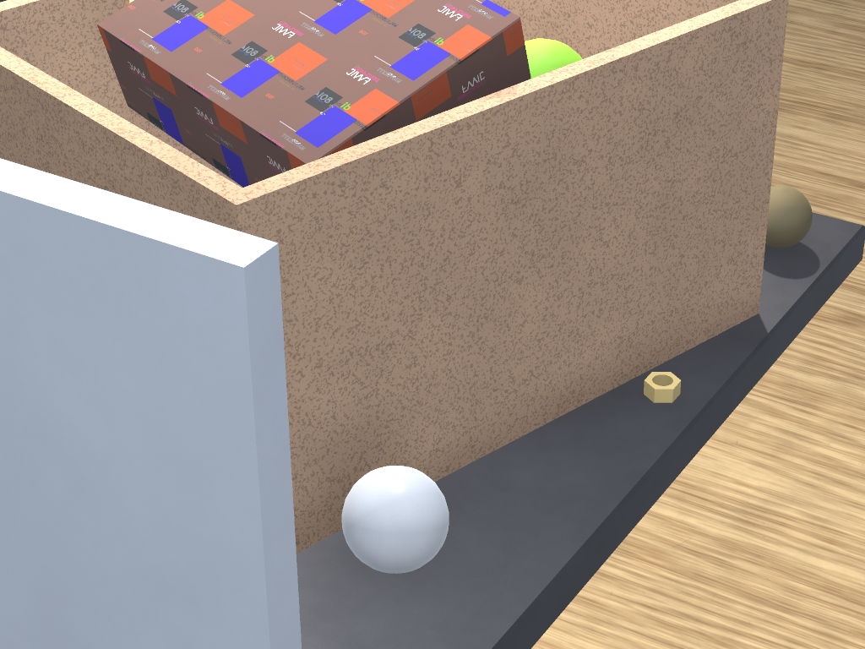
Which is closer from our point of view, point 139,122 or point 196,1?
point 196,1

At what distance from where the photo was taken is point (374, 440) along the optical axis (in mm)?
1028

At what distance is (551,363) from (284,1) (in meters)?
0.258

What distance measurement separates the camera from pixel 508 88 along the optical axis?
1.005 m

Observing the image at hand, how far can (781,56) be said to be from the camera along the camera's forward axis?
1.137 m

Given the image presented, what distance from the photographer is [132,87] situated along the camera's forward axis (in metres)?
1.100

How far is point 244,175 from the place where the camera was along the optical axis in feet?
3.422

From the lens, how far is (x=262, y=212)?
0.908 m

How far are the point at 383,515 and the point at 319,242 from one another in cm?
14.6

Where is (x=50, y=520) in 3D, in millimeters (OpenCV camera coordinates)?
(-155, 79, 771)

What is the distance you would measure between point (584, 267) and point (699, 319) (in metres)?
0.131

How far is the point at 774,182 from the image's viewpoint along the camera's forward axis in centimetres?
281.4

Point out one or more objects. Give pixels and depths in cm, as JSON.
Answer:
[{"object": "box", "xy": [305, 72], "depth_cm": 101.7}]

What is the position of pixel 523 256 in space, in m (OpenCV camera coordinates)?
(0.050, -0.038, 1.050)

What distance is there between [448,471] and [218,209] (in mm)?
248

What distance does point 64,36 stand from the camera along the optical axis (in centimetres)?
113.9

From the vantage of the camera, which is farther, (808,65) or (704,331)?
(808,65)

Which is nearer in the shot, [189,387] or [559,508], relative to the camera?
[189,387]
